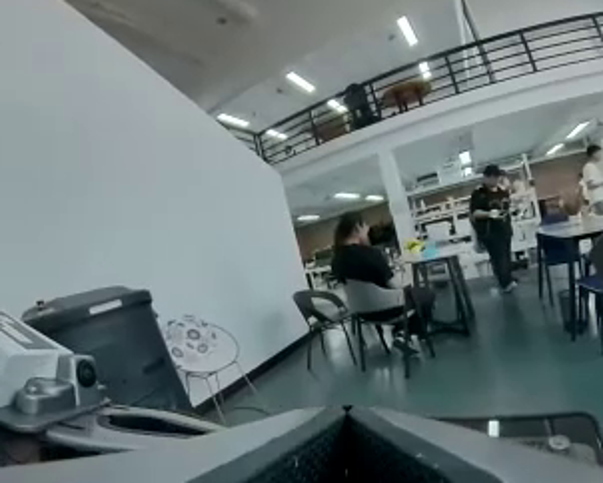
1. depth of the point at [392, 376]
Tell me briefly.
Depth: 1.94 meters.
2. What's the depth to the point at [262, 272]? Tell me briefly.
Close to 2.99 meters.
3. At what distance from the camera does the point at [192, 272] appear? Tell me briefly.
It's about 2.26 meters away.
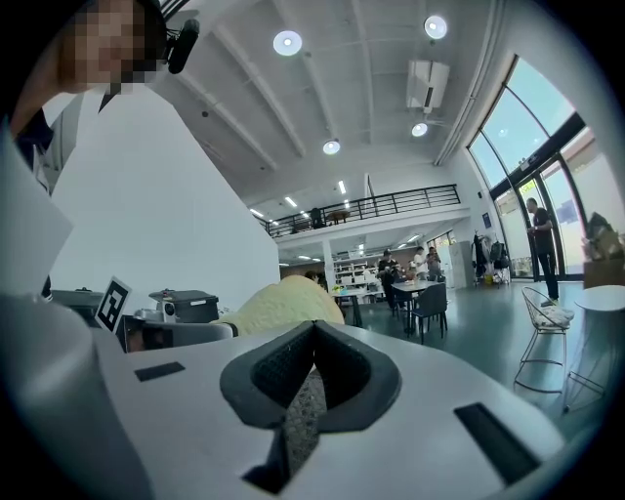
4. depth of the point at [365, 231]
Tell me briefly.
Depth: 4.68 meters.
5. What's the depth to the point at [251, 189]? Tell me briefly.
Close to 6.31 meters.
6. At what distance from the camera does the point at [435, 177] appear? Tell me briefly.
It's about 4.25 meters away.
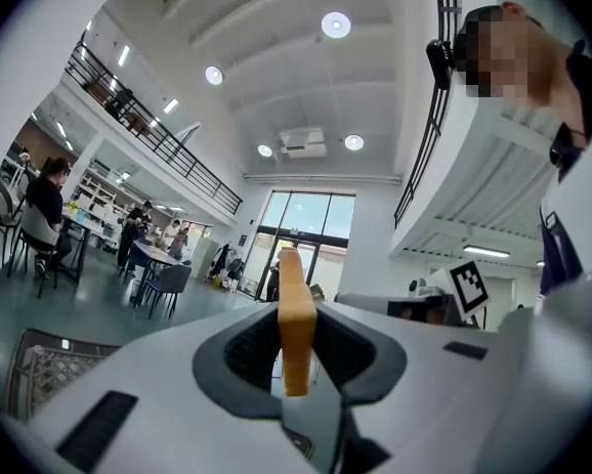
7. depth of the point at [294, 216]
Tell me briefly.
Depth: 5.52 meters.
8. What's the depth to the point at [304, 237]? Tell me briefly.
Close to 5.13 meters.
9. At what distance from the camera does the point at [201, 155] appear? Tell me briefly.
It's about 4.41 meters away.
